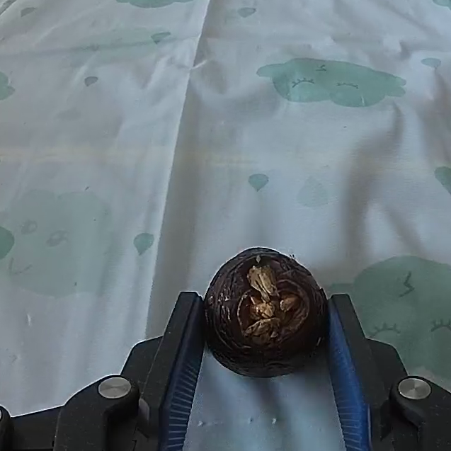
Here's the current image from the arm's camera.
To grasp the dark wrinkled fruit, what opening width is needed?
About 33 mm
